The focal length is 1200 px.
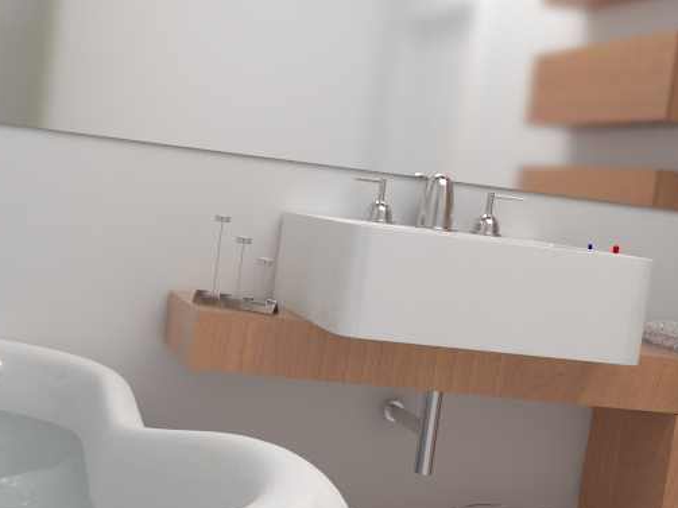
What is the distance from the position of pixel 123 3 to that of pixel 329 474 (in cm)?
122

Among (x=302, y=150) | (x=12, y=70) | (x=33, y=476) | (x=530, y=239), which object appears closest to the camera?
(x=33, y=476)

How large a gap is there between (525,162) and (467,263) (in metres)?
0.68

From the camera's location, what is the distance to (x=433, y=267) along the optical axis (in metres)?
2.36

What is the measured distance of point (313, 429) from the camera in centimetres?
289

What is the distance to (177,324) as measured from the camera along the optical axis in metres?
2.62

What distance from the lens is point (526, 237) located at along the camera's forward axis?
9.88ft

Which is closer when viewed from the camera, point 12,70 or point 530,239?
point 12,70

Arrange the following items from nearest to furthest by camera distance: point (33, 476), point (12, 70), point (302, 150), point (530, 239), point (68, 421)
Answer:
point (33, 476) → point (68, 421) → point (12, 70) → point (302, 150) → point (530, 239)

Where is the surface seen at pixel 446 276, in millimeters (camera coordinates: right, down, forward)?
(207, 45, 2366)

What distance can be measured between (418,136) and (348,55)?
0.85 ft

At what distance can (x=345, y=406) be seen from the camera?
2.91 m

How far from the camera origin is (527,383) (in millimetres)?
2646

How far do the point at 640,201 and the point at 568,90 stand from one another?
1.11 feet

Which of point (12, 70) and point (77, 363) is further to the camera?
point (12, 70)

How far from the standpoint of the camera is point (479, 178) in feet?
9.69

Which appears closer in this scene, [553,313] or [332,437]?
[553,313]

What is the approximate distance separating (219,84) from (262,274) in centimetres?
45

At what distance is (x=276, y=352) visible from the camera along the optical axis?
8.12 feet

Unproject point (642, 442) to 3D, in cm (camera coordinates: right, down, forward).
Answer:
(70, 44, 287)

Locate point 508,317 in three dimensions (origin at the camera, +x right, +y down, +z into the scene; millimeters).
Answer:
(332, 126, 2412)

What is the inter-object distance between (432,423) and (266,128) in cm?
77

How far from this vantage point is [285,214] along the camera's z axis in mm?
2793
